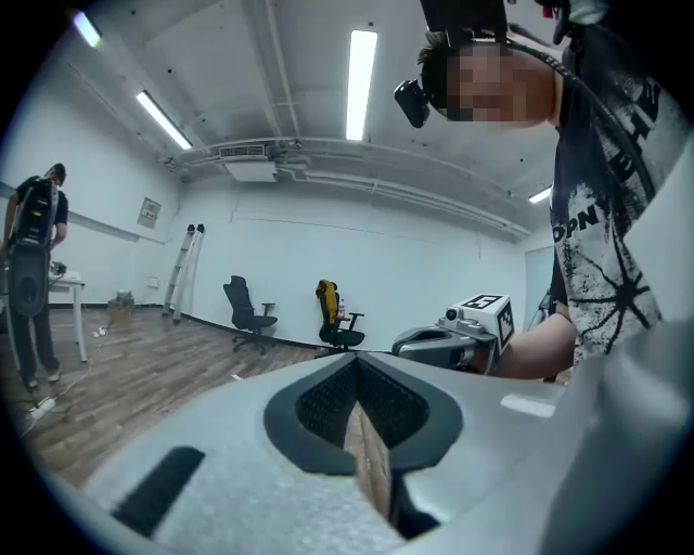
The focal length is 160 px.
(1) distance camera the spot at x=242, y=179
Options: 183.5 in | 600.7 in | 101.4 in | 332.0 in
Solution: 101.4 in
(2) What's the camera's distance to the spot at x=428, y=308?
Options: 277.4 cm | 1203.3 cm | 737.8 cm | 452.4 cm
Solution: 277.4 cm
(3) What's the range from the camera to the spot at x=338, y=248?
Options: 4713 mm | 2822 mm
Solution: 2822 mm
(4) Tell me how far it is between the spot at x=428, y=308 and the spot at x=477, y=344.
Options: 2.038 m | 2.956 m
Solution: 2.956 m
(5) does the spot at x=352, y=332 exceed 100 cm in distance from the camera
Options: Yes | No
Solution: Yes
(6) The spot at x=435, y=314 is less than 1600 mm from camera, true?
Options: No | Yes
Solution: No
